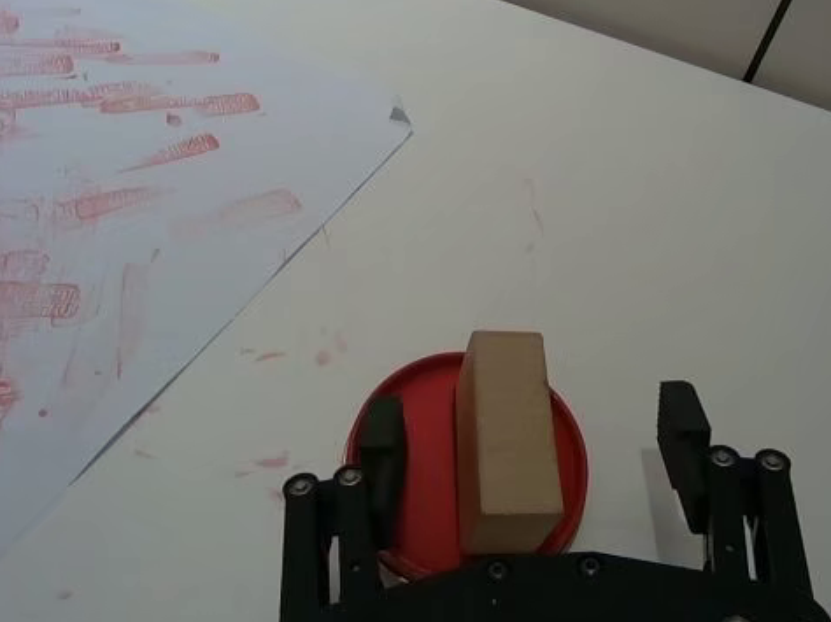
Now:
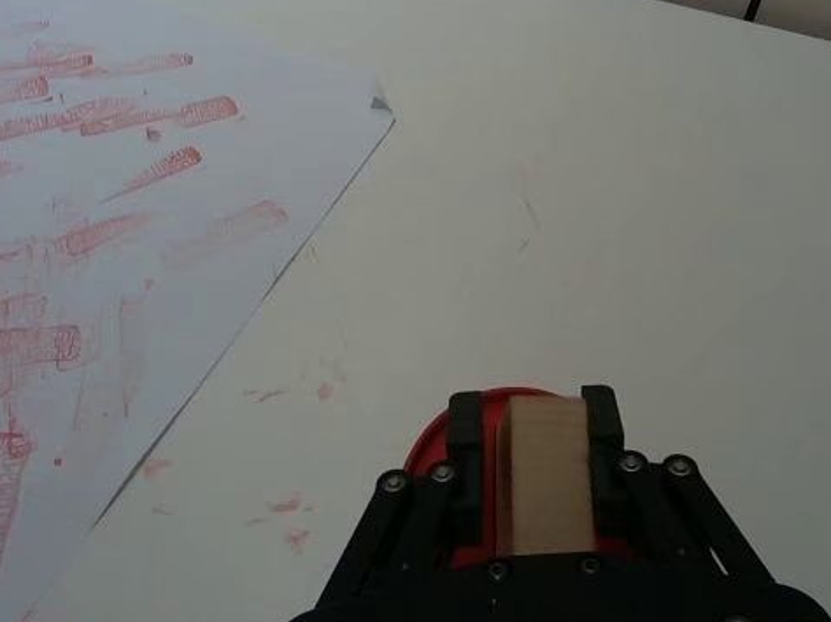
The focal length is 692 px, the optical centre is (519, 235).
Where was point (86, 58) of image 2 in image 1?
[114, 45]
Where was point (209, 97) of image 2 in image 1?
[232, 91]
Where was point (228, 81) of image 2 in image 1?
[252, 79]
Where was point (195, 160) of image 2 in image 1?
[213, 146]
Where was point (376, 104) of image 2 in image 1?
[395, 114]
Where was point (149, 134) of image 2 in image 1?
[170, 118]
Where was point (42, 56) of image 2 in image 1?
[71, 38]
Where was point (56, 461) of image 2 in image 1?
[42, 412]
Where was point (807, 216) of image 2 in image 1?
[801, 255]
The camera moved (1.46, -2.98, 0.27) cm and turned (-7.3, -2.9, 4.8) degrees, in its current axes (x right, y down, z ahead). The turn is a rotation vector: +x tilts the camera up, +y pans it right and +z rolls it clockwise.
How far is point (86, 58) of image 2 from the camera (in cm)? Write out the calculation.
Match in image 1: (114, 45)
Lens distortion: small
Without the rotation = (114, 45) rotated by (7.3, 2.9, -4.8) degrees = (126, -12)
Parallax in y = -12 - 58 = -70 px
Pixels from centre = -12 - 235 = -247 px
Depth = (focal length * move down - pixels from centre * move ahead) / parallax = (692 * (-2.98) - (-247) * 0.27) / (-70) = (-2062.16 - (-66.69)) / (-70) = -1995.47 / (-70) = 28.5 cm
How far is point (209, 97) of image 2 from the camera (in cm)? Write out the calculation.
Match in image 1: (232, 91)
Lens distortion: small
Without the rotation = (232, 91) rotated by (7.3, 2.9, -4.8) degrees = (249, 24)
Parallax in y = 24 - 97 = -73 px
Pixels from centre = 24 - 235 = -211 px
Depth = (focal length * move down - pixels from centre * move ahead) / parallax = (692 * (-2.98) - (-211) * 0.27) / (-73) = (-2062.16 - (-56.97)) / (-73) = -2005.19 / (-73) = 27.5 cm
